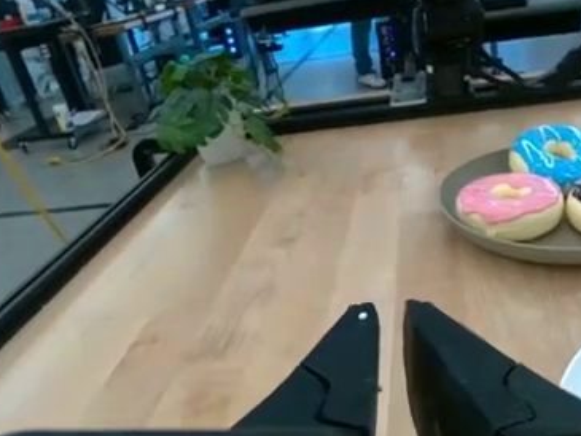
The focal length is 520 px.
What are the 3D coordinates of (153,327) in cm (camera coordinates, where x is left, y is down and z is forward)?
(10.7, 8.6, 41.7)

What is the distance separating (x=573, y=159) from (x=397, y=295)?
8.19 inches

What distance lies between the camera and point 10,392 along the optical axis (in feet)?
1.262

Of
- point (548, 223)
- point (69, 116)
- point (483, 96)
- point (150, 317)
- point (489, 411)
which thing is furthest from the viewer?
point (69, 116)

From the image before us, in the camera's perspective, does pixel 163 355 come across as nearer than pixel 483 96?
Yes

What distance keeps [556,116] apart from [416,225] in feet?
1.020

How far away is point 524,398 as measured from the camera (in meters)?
0.062

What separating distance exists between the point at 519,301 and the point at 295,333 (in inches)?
6.21

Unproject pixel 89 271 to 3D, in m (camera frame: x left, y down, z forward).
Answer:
(0.198, 0.053, 0.530)

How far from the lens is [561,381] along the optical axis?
0.273m

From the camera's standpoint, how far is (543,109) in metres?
0.664

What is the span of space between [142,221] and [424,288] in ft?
1.193

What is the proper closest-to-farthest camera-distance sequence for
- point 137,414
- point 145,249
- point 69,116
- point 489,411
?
point 489,411 < point 137,414 < point 145,249 < point 69,116

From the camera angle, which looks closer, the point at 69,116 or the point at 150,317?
the point at 150,317

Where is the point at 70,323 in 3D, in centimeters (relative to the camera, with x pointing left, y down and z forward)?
(18.3, 8.9, 44.8)

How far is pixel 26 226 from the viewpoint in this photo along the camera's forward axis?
3083 millimetres

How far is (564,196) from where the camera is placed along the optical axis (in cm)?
40.9

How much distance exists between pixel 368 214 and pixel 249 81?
0.304 meters

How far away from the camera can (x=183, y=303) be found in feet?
1.436

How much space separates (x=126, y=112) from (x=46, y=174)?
1.073 metres

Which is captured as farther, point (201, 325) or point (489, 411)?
point (201, 325)

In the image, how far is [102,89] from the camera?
14.412 feet

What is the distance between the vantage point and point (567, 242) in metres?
0.372
